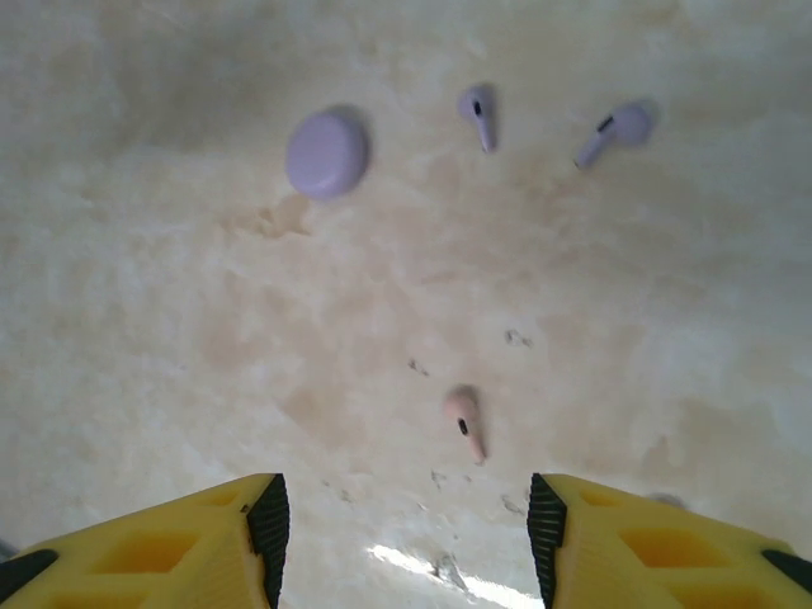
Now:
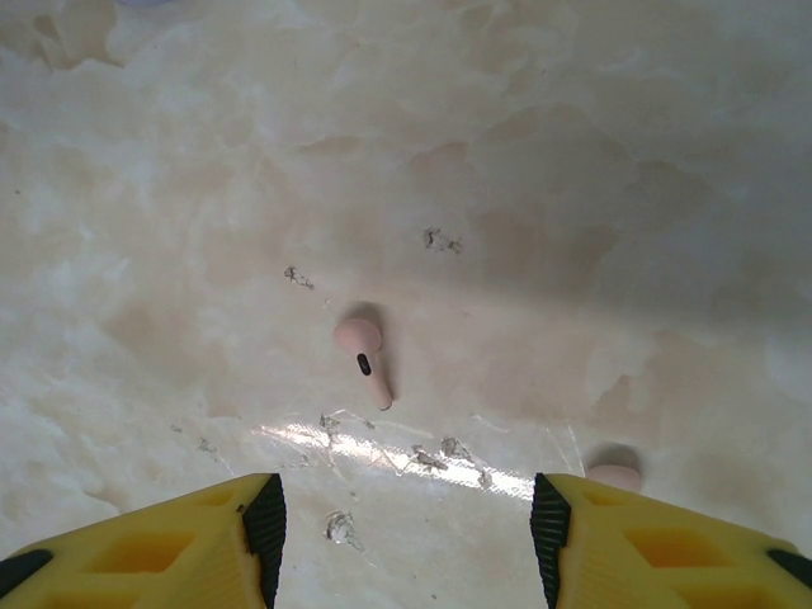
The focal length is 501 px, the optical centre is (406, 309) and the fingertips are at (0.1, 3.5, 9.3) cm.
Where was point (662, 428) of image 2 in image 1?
[699, 479]
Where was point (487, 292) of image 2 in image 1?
[553, 374]
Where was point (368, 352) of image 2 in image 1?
[466, 418]
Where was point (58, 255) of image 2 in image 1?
[257, 357]
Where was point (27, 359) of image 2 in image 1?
[228, 431]
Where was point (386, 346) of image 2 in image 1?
[480, 417]
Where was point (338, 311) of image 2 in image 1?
[445, 391]
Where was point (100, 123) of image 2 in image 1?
[293, 270]
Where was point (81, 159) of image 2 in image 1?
[279, 293]
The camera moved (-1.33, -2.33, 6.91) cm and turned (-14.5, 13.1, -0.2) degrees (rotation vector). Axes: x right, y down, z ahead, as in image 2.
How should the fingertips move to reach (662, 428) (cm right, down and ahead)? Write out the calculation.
Match in image 1: (699, 479)
Lens distortion: small
Without the rotation = (699, 479) rotated by (14.5, -13.1, 0.2) degrees = (551, 337)
Shift in x = 551 - 662 = -111 px
Pixels from centre = 551 - 406 = 145 px
Depth = (focal length * move right - pixels from centre * move ahead) / shift = (501 * (-1.33) - 145 * 6.91) / (-111) = (-666.33 - 1001.95) / (-111) = -1668.28 / (-111) = 15.0 cm
Right of the camera = (x - centre x) * depth / focal length = (662 - 406) * 15.0 / 501 = 7.7 cm
Down from the camera = (y - centre y) * depth / focal length = (428 - 309) * 15.0 / 501 = 3.6 cm
Offset = (right, down, depth) - fingertips = (7.7, 3.6, 15.0) - (0.1, 3.5, 9.3) = (7.6, 0.1, 5.7) cm
Between the fingers? no
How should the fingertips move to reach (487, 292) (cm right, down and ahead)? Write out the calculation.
Match in image 1: (553, 374)
Lens distortion: small
Without the rotation = (553, 374) rotated by (14.5, -13.1, 0.2) degrees = (434, 246)
Shift in x = 434 - 487 = -53 px
Pixels from centre = 434 - 406 = 28 px
Depth = (focal length * move right - pixels from centre * move ahead) / shift = (501 * (-1.33) - 28 * 6.91) / (-53) = (-666.33 - 193.48) / (-53) = -859.81 / (-53) = 16.2 cm
Right of the camera = (x - centre x) * depth / focal length = (487 - 406) * 16.2 / 501 = 2.6 cm
Down from the camera = (y - centre y) * depth / focal length = (292 - 309) * 16.2 / 501 = -0.5 cm
Offset = (right, down, depth) - fingertips = (2.6, -0.5, 16.2) - (0.1, 3.5, 9.3) = (2.5, -4.0, 6.9) cm
Between the fingers? no
